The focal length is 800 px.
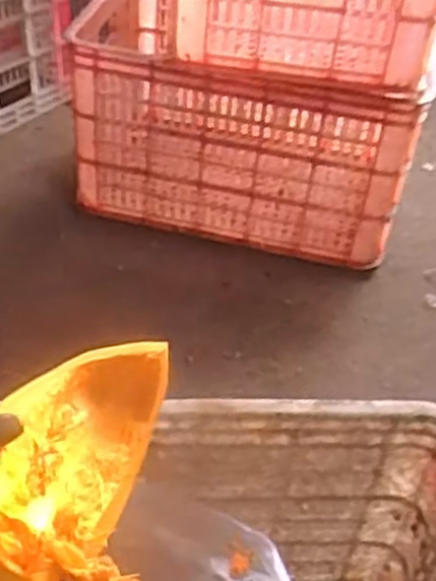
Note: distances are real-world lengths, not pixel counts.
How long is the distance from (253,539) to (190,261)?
709 mm

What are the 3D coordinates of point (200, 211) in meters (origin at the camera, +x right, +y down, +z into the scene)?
(-0.028, -0.122, 1.271)

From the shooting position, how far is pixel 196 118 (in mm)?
1183

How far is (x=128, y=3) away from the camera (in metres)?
1.419

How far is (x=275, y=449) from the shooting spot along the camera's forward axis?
2.235 ft

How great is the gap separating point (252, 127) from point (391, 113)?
19.4 centimetres

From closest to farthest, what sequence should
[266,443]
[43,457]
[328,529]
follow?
[43,457] → [266,443] → [328,529]

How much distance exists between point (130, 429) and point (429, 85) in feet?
2.379

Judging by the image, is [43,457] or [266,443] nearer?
[43,457]

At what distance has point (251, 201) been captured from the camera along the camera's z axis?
124.6cm

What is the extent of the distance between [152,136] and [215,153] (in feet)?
0.319

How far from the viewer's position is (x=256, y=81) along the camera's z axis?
112.0cm

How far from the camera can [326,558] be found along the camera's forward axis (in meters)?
0.791

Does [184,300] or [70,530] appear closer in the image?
[70,530]

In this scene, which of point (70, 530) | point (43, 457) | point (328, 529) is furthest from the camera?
point (328, 529)

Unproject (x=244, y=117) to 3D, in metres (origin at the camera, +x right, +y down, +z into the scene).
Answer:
(0.036, -0.244, 1.162)

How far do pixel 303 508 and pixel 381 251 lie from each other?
573 mm

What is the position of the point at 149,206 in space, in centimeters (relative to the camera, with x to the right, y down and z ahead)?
(-10.9, -13.2, 128.4)

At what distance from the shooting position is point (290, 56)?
1074mm

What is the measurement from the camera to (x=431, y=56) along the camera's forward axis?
105.4 centimetres

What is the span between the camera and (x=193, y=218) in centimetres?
128.1

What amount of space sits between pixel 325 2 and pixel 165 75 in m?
0.251

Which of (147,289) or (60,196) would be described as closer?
(147,289)
